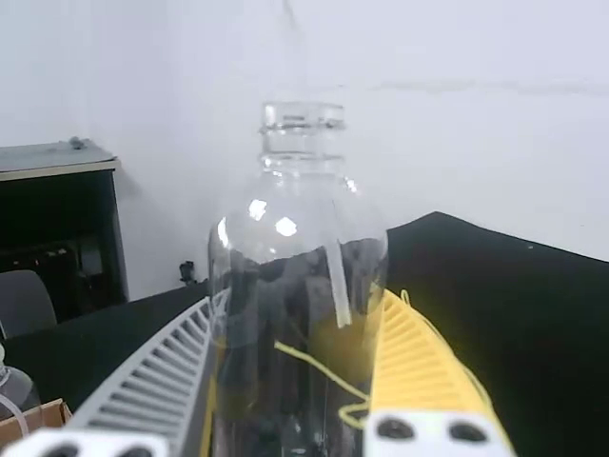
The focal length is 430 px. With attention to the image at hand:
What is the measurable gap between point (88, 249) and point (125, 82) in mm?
578

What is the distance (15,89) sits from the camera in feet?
4.396

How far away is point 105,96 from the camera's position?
1.478 metres

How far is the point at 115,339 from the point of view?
39.1cm

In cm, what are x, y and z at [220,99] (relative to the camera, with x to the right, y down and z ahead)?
(-21.9, -37.0, 129.3)

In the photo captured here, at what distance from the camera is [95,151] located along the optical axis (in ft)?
4.690

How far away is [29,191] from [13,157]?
13.2cm

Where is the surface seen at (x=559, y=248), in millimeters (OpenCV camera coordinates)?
(376, 35, 616)

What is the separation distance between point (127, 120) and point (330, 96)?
855mm

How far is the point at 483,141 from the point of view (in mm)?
681

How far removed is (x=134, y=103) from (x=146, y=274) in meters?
0.614

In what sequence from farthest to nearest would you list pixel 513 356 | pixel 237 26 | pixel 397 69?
pixel 237 26 > pixel 397 69 > pixel 513 356

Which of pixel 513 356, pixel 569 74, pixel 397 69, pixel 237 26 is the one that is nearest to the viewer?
pixel 513 356

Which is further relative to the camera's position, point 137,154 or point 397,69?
point 137,154

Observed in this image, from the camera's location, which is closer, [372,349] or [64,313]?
[372,349]

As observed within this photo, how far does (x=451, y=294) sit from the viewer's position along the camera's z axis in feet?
1.689

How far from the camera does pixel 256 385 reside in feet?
0.315

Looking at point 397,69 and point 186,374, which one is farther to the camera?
point 397,69

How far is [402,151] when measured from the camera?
80.9 centimetres

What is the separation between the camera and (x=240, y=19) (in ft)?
3.719

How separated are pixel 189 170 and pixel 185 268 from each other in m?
0.387

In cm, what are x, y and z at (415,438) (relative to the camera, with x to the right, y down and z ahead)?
(2.0, 3.5, 7.2)

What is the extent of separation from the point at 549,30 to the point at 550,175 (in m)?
0.194
